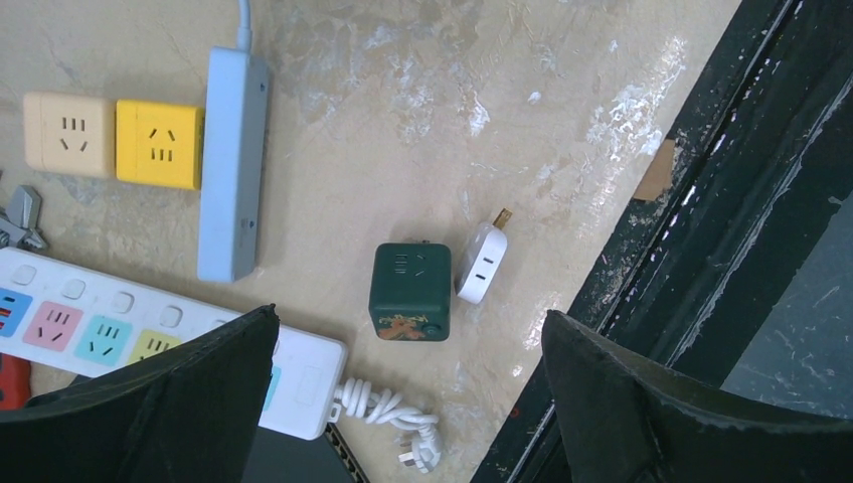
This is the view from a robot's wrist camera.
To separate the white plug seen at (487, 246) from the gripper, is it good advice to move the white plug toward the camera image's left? no
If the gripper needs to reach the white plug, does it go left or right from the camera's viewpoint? right
